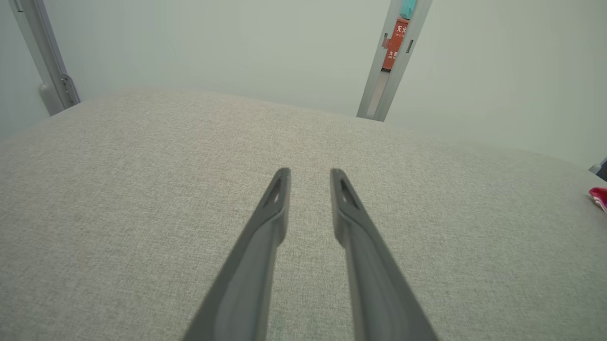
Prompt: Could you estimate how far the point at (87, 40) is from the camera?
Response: Its depth is about 0.670 m.

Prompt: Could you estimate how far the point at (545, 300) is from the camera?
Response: Its depth is about 0.196 m.

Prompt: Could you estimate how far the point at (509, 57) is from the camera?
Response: Its depth is about 0.641 m.

